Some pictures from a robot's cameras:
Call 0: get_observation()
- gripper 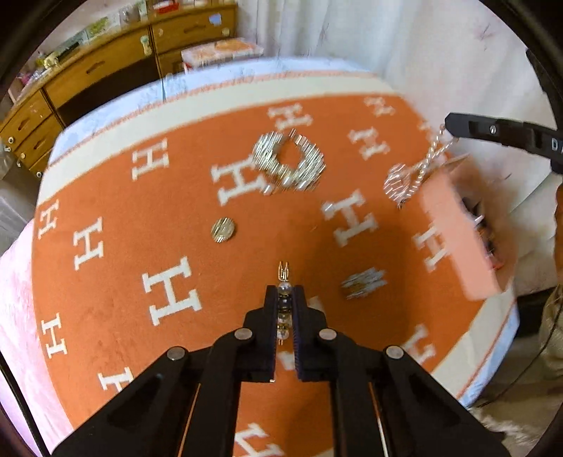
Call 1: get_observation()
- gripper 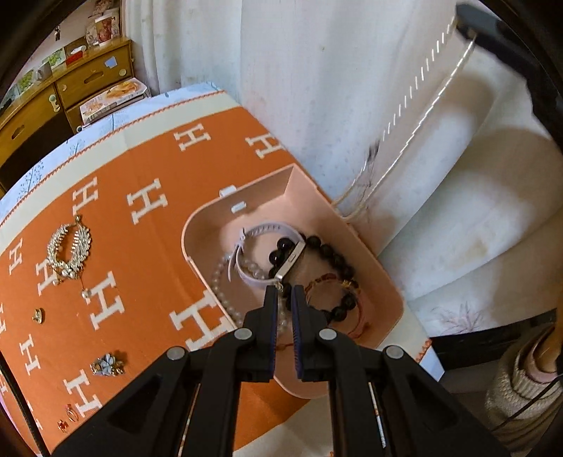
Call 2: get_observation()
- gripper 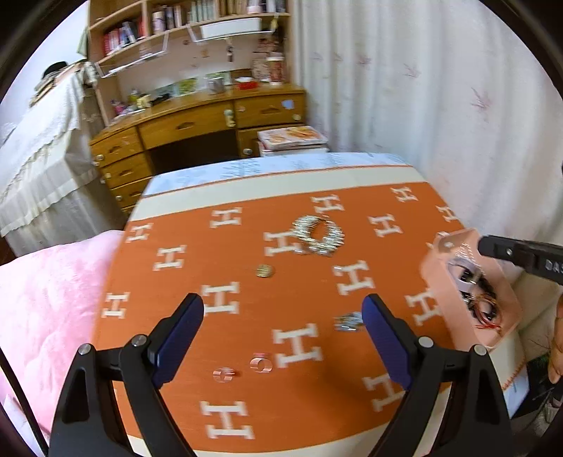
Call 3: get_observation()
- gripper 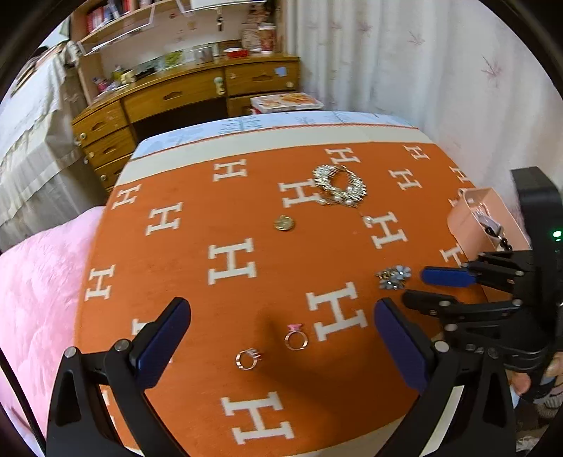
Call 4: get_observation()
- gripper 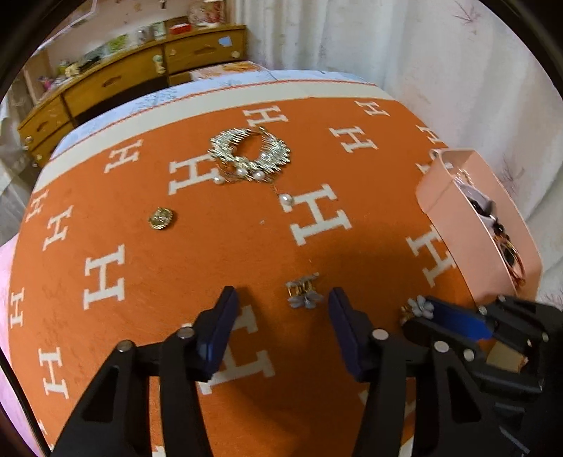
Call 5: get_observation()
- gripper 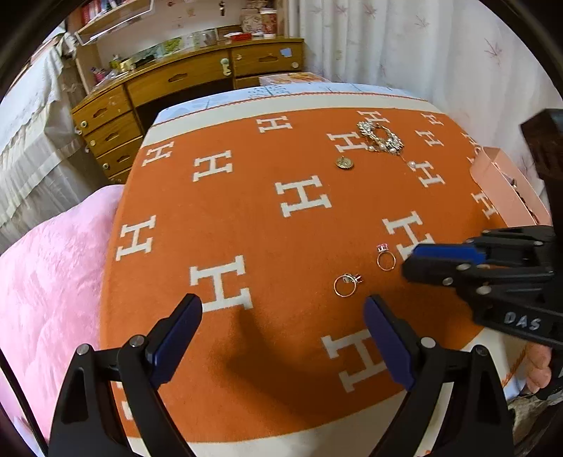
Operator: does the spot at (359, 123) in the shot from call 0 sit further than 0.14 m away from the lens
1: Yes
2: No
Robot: 1
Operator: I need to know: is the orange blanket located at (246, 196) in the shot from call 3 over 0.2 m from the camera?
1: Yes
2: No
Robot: 1
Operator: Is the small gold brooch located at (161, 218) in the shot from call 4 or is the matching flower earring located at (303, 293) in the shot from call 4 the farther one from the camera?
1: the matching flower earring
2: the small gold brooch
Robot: 2
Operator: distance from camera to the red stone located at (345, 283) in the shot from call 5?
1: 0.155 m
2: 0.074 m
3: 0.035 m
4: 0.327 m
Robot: 1
